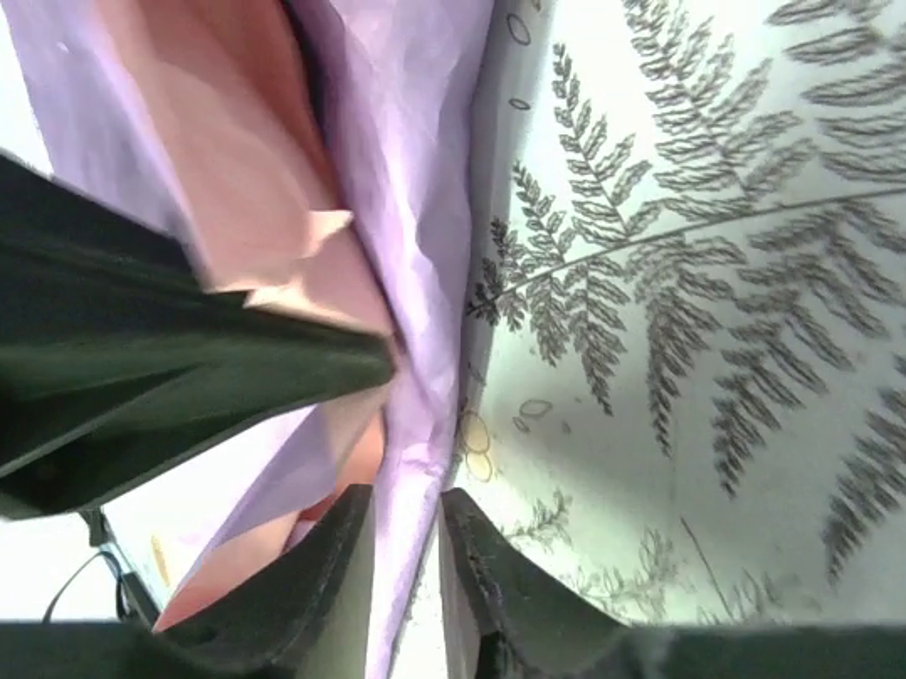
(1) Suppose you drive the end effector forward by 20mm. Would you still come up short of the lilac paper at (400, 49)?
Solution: yes
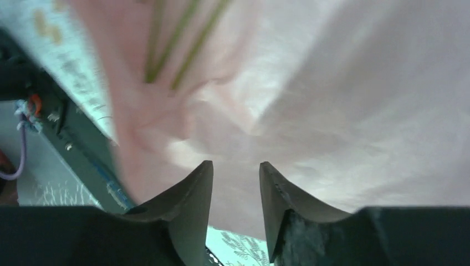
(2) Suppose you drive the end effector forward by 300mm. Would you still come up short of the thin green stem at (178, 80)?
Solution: no
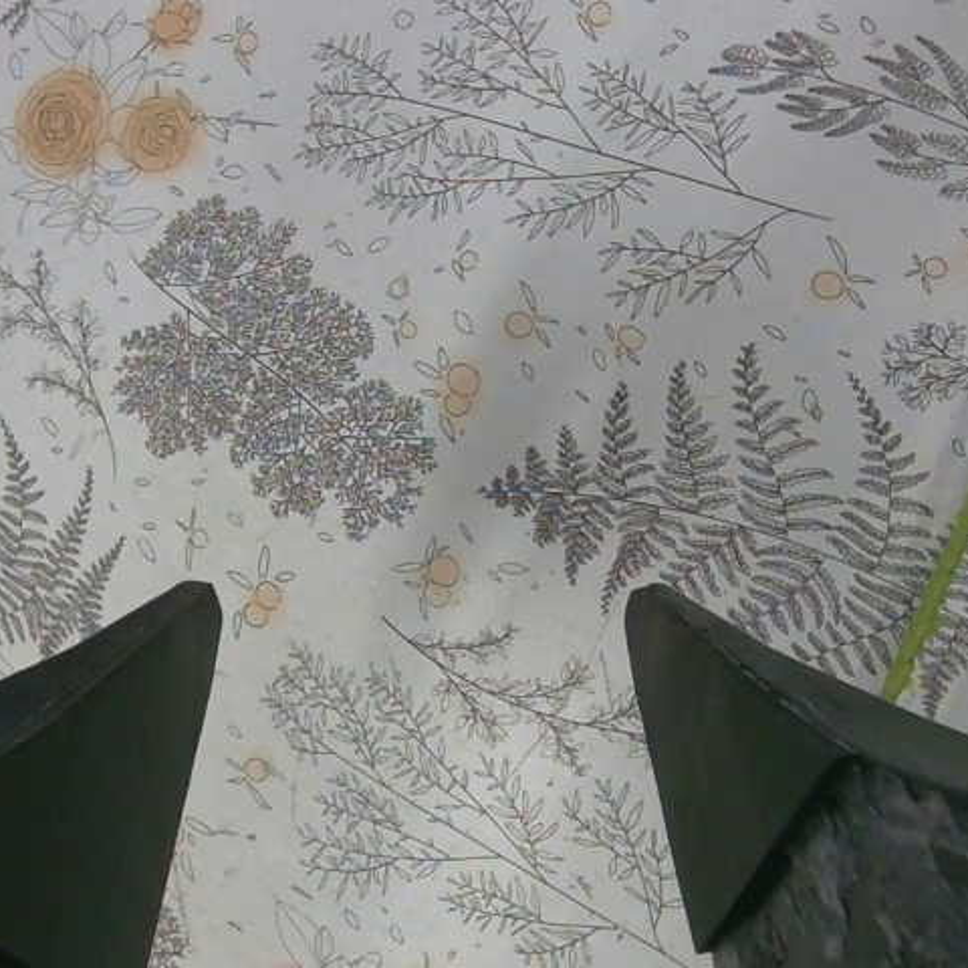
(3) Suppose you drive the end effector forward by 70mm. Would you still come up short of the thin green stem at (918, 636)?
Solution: no
